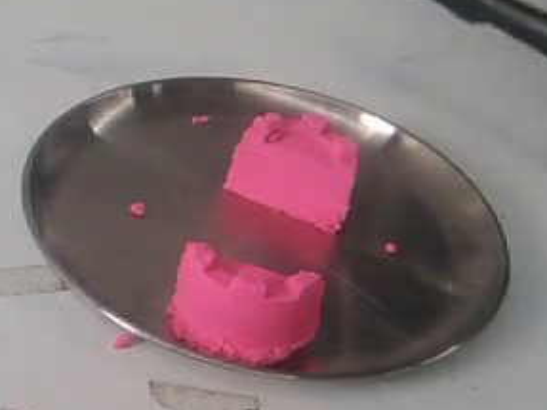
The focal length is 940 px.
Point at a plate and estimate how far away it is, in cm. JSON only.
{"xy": [412, 267], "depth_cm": 49.4}
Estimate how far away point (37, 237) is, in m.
0.456
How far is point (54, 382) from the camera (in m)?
0.405
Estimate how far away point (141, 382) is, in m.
0.413
